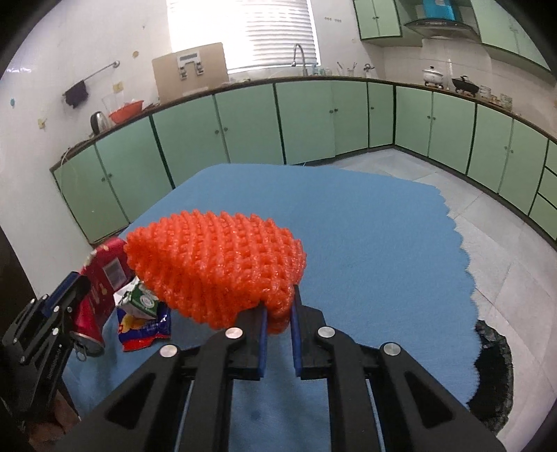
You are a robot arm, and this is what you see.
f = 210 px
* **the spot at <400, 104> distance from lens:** 165 centimetres
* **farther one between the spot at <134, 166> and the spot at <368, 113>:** the spot at <368, 113>
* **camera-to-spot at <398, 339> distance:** 15 centimetres
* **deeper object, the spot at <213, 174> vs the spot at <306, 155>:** the spot at <306, 155>
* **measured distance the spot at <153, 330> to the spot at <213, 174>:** 42 centimetres
